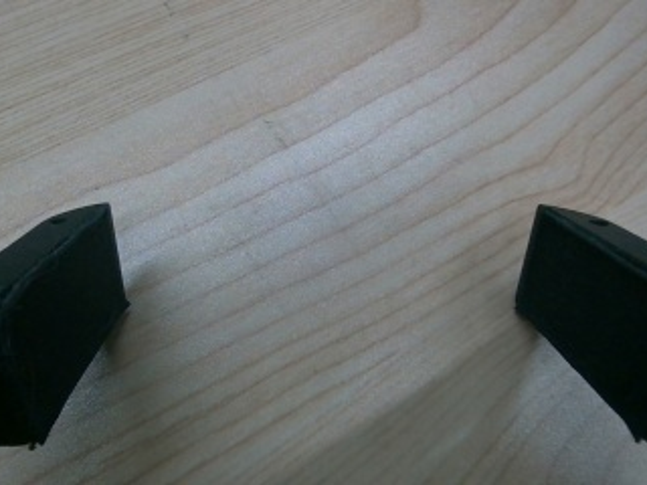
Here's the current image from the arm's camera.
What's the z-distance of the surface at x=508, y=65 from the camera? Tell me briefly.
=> It's 13.7 cm away.
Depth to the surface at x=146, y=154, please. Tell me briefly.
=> Close to 11.7 cm.
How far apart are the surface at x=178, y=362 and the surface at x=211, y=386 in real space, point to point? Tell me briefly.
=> It's about 0.9 cm.
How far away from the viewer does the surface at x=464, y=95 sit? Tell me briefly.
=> The surface at x=464, y=95 sits about 13.1 cm away.
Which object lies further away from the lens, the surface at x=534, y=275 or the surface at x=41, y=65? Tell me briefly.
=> The farther one is the surface at x=41, y=65.
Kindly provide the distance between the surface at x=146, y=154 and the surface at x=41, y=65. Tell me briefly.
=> About 4.8 cm.
